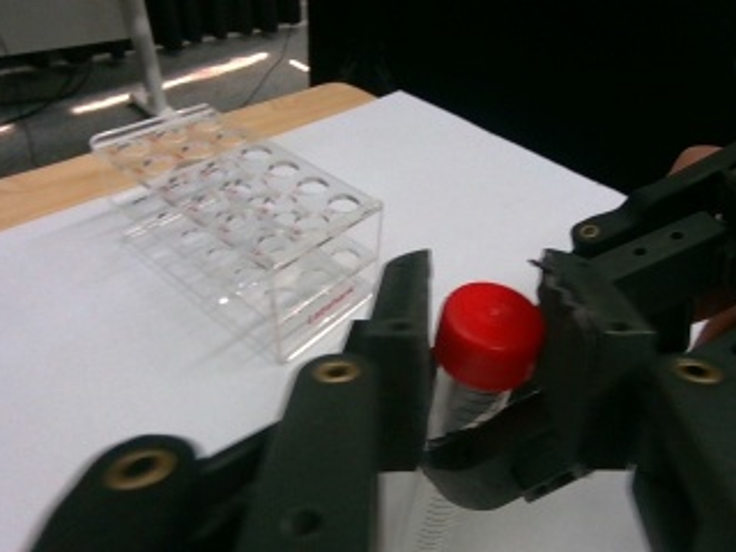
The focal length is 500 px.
* **the red cap located at x=488, y=334 distance to camera:** 9 cm
* **the red cap located at x=488, y=334 width (real):** 2 cm
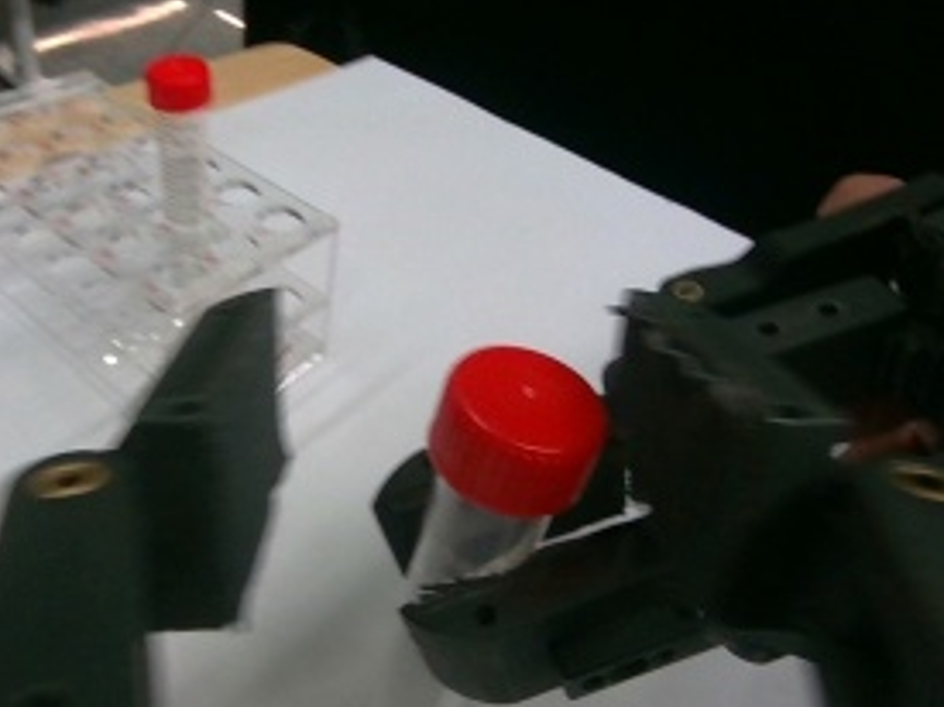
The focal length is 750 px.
* **the red cap located at x=520, y=427 distance to camera:** 9 cm
